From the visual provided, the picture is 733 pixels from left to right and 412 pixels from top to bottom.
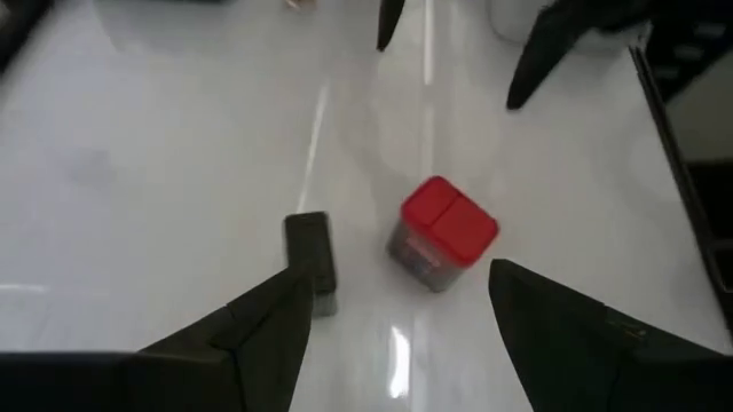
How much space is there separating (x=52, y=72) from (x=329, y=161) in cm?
31.5

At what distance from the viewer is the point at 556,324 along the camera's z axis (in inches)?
2.88

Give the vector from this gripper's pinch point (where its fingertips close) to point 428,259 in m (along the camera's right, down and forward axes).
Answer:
(0.035, 0.018, 0.171)

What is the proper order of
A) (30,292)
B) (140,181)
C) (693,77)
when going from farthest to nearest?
(693,77) → (140,181) → (30,292)

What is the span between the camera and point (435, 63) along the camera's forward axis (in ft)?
1.489

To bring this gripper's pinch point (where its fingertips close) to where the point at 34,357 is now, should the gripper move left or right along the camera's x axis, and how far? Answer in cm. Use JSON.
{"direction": "left", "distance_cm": 4.2}

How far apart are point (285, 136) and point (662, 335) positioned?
1.188ft

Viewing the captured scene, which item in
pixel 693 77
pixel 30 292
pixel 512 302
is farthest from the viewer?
pixel 693 77

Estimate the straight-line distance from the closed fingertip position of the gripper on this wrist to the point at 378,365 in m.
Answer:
0.211

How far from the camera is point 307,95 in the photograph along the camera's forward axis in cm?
41.1

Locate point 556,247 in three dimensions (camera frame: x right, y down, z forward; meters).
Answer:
(0.179, 0.037, 0.354)

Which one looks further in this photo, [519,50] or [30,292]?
[519,50]

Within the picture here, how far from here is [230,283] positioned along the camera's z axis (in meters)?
0.311

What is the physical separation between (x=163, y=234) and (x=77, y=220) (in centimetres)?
7.6

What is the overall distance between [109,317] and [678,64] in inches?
35.10

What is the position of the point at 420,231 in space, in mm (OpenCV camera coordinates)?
(36, 15, 259)

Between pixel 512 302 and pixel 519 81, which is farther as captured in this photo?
pixel 519 81

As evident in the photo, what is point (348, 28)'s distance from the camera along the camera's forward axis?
1.529 feet

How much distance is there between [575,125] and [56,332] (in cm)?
53.8

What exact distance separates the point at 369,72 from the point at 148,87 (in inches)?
9.56

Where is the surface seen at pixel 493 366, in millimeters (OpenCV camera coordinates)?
(100, 128, 300)

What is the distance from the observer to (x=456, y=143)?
40.1 centimetres

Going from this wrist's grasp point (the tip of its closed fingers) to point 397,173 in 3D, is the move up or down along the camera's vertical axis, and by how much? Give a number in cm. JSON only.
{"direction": "up", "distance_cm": 5.6}

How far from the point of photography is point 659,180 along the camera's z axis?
40.3 centimetres

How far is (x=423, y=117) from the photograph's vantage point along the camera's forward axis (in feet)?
1.356

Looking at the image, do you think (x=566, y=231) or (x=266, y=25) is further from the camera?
(x=266, y=25)

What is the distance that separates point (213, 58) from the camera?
1.383ft
